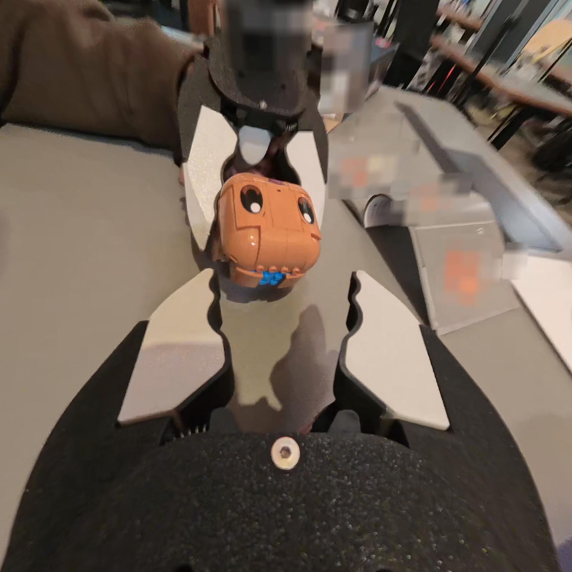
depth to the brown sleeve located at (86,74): 21.1 centimetres
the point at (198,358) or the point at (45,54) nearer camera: The point at (198,358)
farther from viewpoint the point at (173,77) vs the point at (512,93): The point at (512,93)
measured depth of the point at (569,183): 292.3 centimetres
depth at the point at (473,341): 21.9 centimetres
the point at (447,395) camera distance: 6.6 centimetres
